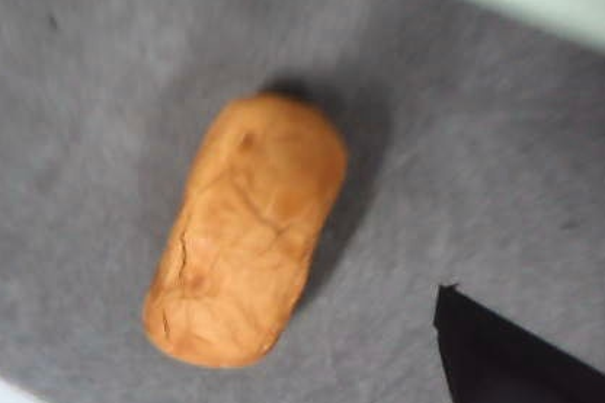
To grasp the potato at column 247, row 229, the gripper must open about 4.3 cm.
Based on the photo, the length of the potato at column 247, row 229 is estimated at 9.1 cm.
